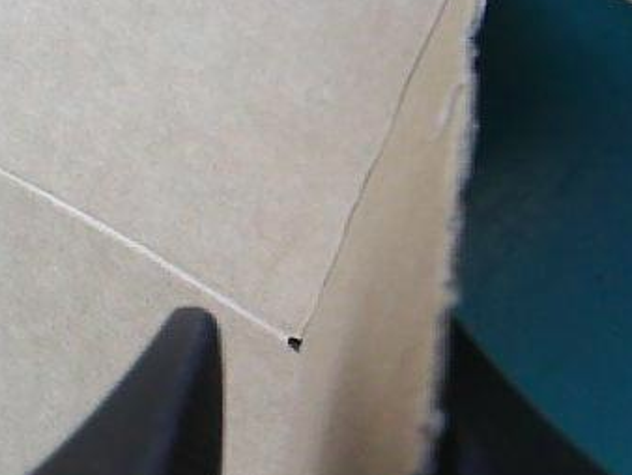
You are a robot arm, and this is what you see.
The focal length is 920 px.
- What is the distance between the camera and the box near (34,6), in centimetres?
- Roughly 18.6 cm.
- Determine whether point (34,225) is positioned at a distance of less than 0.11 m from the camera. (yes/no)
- no
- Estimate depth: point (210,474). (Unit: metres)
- Roughly 0.112 m from the viewpoint.
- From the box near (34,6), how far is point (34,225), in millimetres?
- About 62 mm.
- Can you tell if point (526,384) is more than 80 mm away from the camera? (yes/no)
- yes
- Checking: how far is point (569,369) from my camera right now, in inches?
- It's 6.9 in away.
